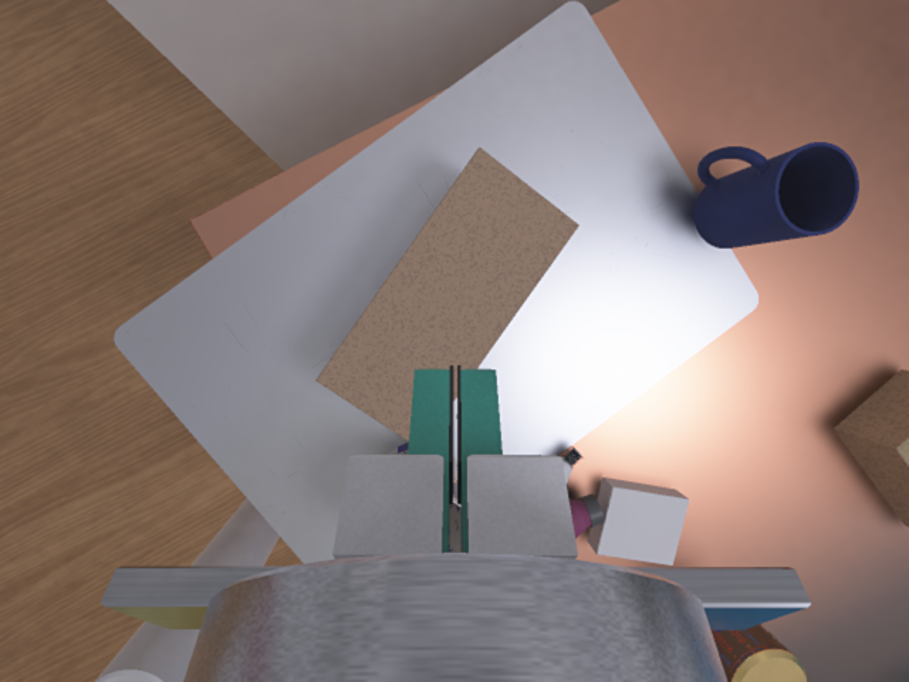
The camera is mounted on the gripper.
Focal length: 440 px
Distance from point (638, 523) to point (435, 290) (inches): 12.7
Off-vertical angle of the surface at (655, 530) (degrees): 90
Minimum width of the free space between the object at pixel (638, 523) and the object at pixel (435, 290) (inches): 7.8
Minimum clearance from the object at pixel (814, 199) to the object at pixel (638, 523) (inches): 10.3
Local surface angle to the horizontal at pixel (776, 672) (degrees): 0
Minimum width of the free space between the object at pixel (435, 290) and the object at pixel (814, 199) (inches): 5.6
